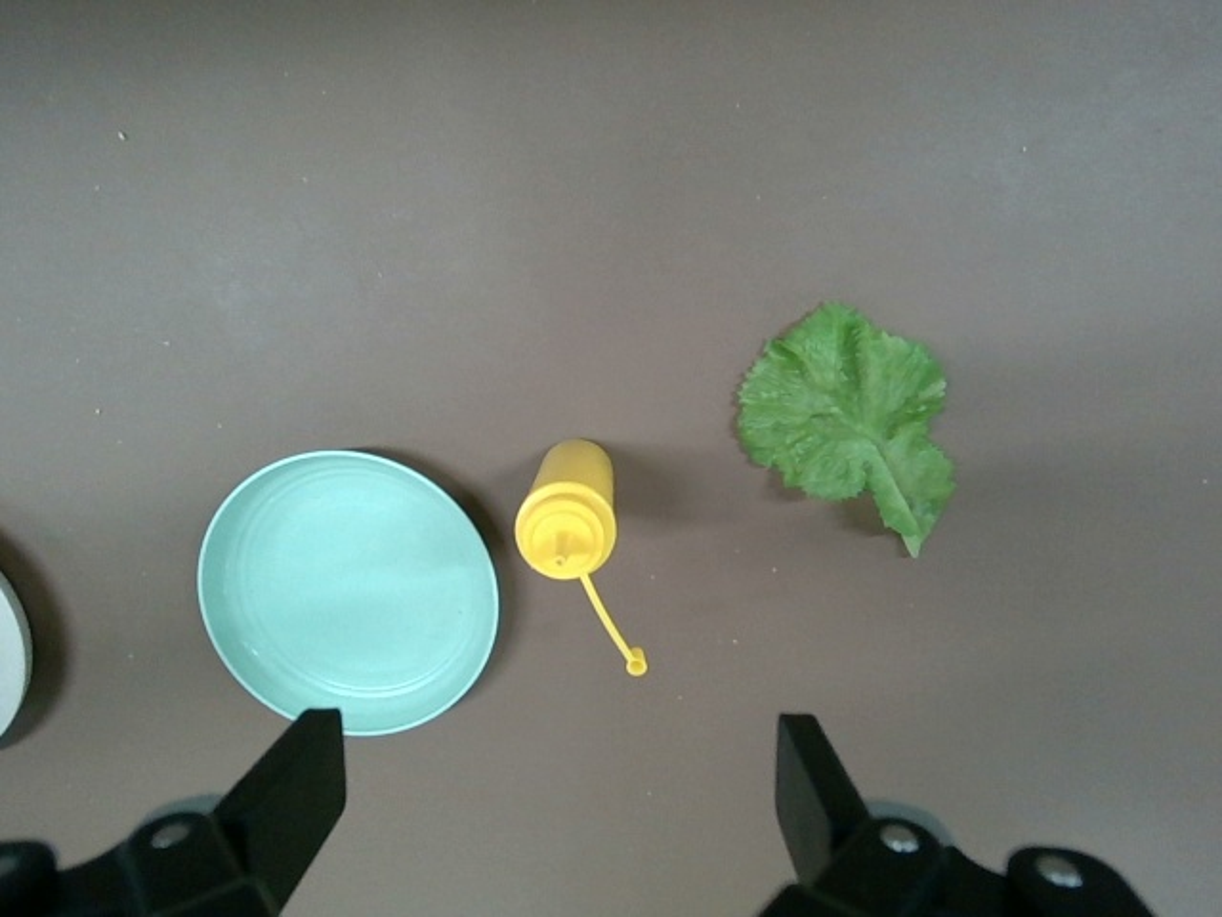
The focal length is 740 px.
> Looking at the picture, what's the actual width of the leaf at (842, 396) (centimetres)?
About 14.1 centimetres
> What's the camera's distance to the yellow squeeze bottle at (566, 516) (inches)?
About 13.2 inches
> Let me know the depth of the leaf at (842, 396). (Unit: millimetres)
About 458 millimetres
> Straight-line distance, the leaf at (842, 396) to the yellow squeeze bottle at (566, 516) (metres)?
About 0.215 metres
